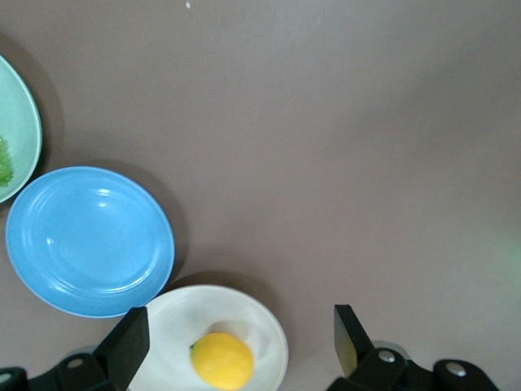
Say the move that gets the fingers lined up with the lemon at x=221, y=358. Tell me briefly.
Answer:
Approximately 3.7 centimetres left and 16.2 centimetres down.
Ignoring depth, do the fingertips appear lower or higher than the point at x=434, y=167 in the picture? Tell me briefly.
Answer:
The fingertips are lower in the picture.
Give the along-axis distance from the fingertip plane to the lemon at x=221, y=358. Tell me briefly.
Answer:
Estimated 20.2 centimetres.
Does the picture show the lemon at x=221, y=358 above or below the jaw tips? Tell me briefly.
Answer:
In the picture, the lemon at x=221, y=358 is below the jaw tips.
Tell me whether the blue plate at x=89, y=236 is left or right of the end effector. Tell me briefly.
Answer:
Left, that's it.
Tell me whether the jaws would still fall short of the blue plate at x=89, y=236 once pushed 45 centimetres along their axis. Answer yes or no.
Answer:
no
